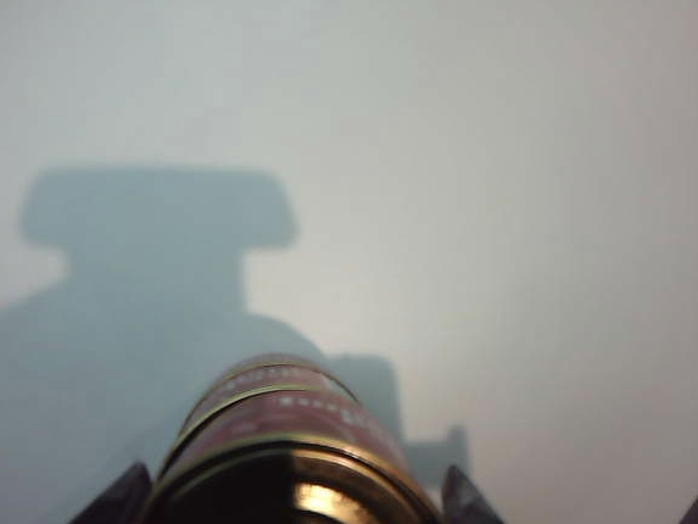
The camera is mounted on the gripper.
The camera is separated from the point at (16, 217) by 0.175 m.
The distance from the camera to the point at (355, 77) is 0.196 m.
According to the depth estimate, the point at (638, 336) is 0.208 m from the camera.
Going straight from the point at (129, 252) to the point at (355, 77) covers 0.098 m.
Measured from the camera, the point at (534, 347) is 0.201 m away.
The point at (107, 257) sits 0.178 m from the camera.
